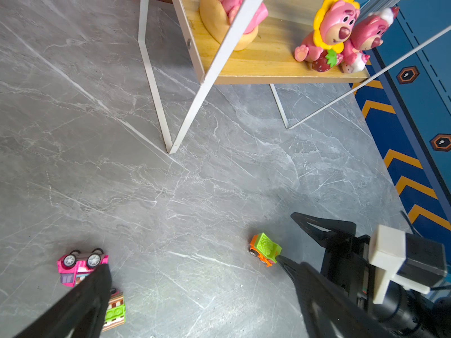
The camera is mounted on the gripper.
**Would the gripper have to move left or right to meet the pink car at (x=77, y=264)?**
left

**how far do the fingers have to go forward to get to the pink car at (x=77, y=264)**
roughly 7.3 centimeters

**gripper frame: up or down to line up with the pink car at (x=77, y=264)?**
down

